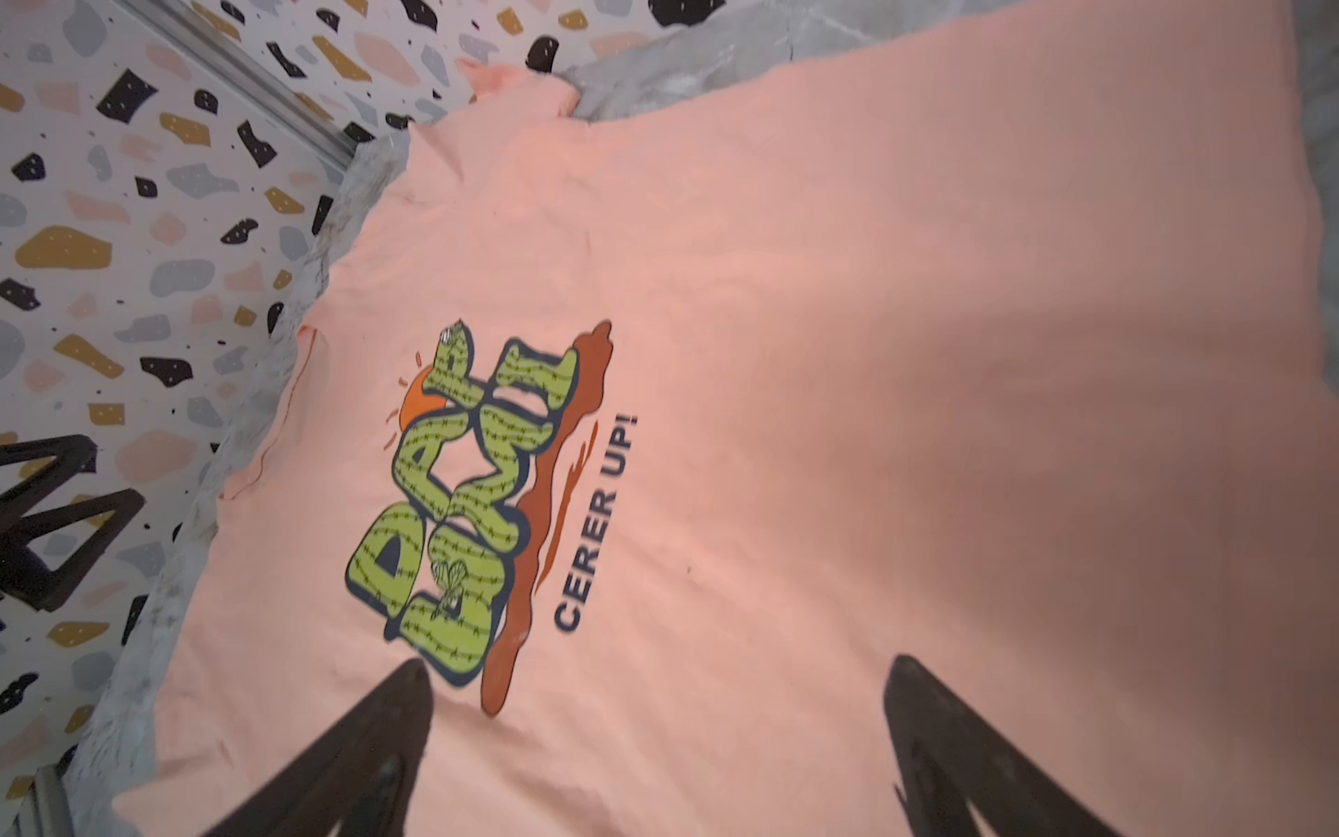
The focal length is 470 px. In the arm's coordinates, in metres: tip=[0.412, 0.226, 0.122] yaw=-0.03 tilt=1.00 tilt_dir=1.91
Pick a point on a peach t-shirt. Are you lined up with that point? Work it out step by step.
Peach t-shirt: at (806, 376)
Spot straight below the gripper: (791, 666)
Gap right in the picture: about 0.021 m
Gap up in the picture: about 0.108 m
Picture right, in the arm's axes = (cos(yaw), sin(yaw)) = (cos(-0.03), sin(-0.03)) = (1.000, -0.030)
Picture up, in the arm's axes = (-sin(yaw), cos(yaw)) = (0.030, 1.000)
Move = gap right * picture right + gap up * picture up = 0.021 * (1.000, -0.030) + 0.108 * (0.030, 1.000) = (0.024, 0.107) m
New position = tip + move = (0.412, 0.226) + (0.024, 0.107) = (0.436, 0.333) m
Distance to move = sqrt(0.024^2 + 0.107^2) = 0.110 m
Lined up (within 0.02 m)? 0.110 >= 0.02, so no
